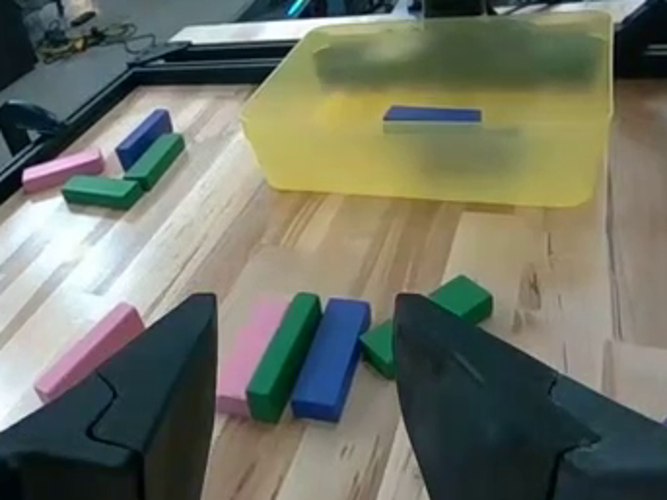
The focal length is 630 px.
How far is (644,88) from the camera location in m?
0.55

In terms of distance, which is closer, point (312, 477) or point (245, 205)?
point (312, 477)

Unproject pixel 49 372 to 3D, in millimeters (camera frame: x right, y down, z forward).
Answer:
(-163, 71, 347)

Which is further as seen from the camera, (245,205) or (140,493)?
(245,205)

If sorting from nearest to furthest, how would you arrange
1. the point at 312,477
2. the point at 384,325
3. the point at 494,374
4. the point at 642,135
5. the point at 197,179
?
the point at 494,374 → the point at 312,477 → the point at 384,325 → the point at 642,135 → the point at 197,179

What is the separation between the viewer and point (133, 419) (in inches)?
2.47

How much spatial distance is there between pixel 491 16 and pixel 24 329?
447 mm

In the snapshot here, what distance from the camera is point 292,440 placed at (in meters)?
0.32

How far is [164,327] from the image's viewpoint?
0.09 m

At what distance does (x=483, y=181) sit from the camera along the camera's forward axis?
17.36 inches

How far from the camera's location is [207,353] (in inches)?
3.40

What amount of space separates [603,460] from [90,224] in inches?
19.70

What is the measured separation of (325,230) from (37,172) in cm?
29.7

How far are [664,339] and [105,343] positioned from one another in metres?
0.30

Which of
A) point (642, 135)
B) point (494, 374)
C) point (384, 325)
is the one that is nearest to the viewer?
point (494, 374)

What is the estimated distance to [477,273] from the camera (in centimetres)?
40.1

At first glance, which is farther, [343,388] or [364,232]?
[364,232]

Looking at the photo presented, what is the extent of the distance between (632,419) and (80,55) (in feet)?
13.08

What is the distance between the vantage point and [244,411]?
13.07 inches

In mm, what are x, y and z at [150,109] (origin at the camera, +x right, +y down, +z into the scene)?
(-201, -153, 666)

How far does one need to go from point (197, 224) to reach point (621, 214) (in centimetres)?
29.5

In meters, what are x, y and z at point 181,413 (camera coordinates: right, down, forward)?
(-0.018, 0.019, 0.073)

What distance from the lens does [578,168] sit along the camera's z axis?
41.7cm
